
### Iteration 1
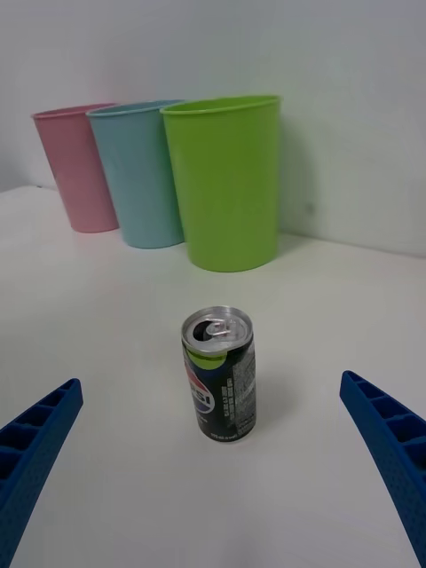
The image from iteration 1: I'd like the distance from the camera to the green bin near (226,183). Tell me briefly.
It's about 0.454 meters away.
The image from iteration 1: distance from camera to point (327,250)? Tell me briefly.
About 0.549 meters from the camera.

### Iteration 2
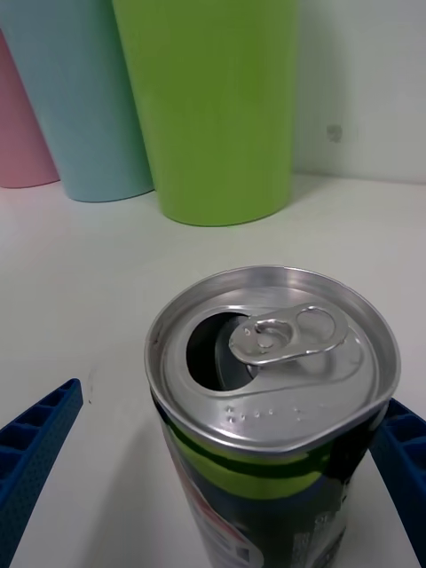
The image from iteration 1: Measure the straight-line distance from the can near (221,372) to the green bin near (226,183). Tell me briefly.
Roughly 0.288 meters.
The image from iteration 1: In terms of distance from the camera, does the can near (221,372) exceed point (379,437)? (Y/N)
Y
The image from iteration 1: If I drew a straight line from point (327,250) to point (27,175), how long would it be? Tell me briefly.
It comes to 0.958 meters.
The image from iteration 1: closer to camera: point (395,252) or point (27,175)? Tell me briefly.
Point (395,252), it seems.
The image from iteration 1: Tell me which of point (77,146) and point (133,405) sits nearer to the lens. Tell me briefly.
Point (133,405) is closest.
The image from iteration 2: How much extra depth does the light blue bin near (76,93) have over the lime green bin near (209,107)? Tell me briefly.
Around 0.070 meters deeper.
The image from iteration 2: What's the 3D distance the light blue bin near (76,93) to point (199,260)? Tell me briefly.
My estimate is 0.223 meters.
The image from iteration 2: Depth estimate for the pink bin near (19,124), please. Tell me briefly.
0.450 meters, roughly.
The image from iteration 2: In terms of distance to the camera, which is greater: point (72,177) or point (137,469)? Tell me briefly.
It would be point (72,177).
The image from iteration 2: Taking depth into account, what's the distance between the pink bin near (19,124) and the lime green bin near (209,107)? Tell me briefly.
Somewhere around 0.307 meters.
